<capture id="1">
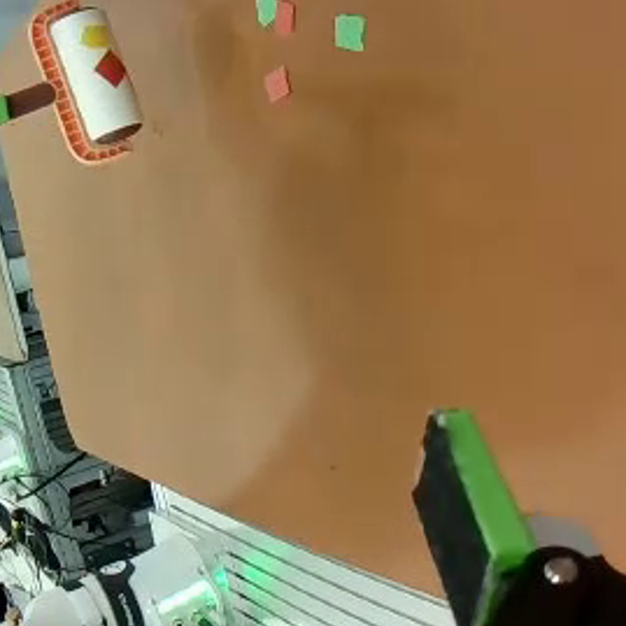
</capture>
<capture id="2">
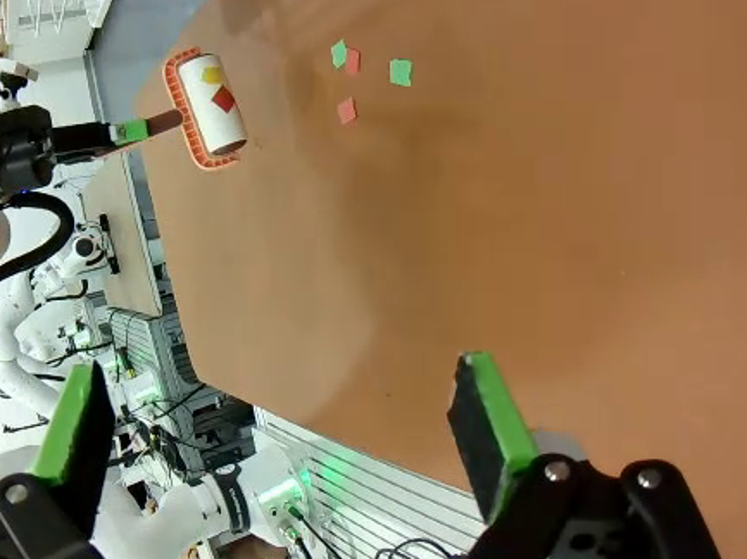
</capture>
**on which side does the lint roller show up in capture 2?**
left

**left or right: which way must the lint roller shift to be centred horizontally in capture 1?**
right

